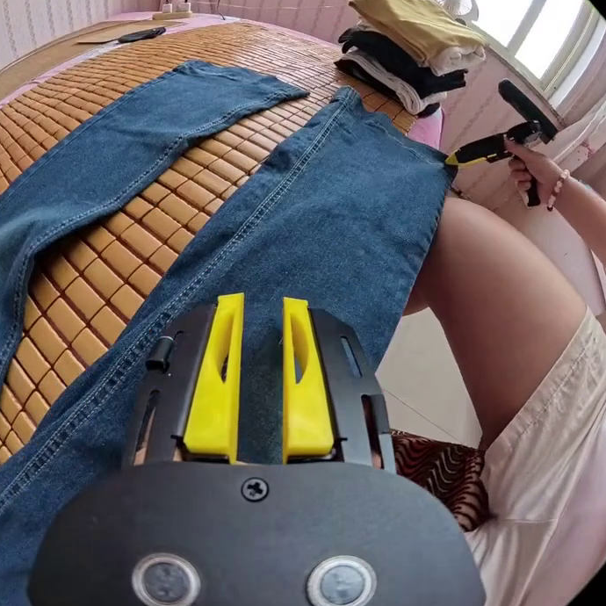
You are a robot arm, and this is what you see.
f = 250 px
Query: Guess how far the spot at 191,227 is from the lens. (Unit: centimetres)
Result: roughly 20.4 cm
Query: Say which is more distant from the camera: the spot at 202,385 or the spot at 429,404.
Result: the spot at 429,404
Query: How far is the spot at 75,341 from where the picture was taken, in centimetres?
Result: roughly 13.9 cm
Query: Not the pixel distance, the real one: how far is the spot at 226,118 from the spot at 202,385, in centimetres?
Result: roughly 34.4 cm
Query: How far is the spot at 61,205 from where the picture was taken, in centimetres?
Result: roughly 16.4 cm
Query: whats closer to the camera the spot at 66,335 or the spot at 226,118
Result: the spot at 66,335
